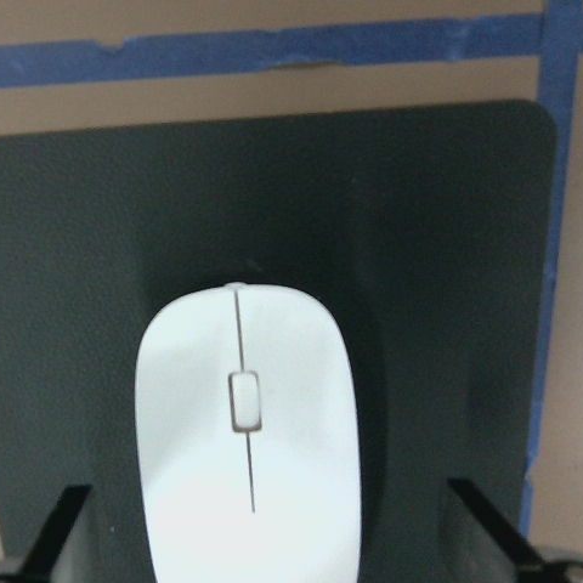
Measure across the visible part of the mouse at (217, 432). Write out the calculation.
Actual size ≈ 5.5 cm
Edge pixels: (136, 432), (356, 432)
Size in the image = 356 - 136 = 220 px
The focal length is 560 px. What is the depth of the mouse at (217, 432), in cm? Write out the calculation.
Distance from the camera = focal length * actual size / size in the image = 560 * 5.5 / 220 = 14.0 cm
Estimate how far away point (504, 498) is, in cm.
17.5
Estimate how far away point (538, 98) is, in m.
0.14
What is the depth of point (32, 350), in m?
0.16
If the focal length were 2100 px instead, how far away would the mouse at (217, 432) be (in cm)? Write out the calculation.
Distance from the camera = focal length * actual size / size in the image = 2100 * 5.5 / 220 = 52.5 cm
